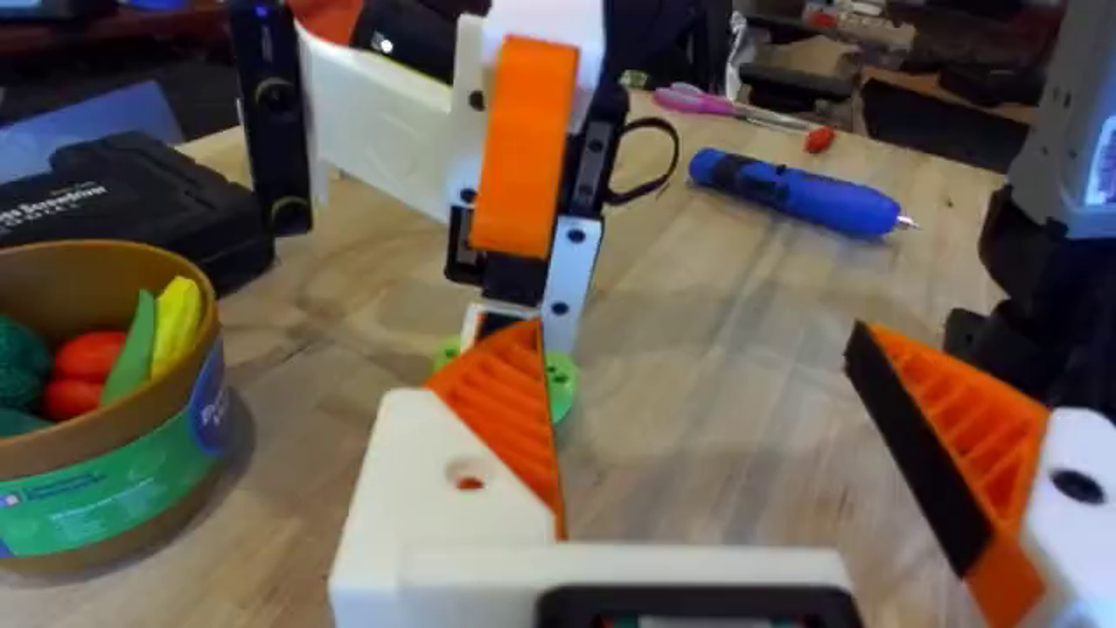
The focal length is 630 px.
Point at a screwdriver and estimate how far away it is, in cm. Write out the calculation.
Location: (794, 189)
Edge pixels: (689, 163), (910, 226)
Size in the image = √((910 − 689)² + (226 − 163)²) = 230 px
Real size ≈ 22.6 cm
Distance = focal length × real size ÷ size in the image = 630 × 22.6 ÷ 230 = 61.9 cm
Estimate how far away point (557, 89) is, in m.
0.15
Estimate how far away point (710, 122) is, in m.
0.84
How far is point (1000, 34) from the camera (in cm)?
195.1
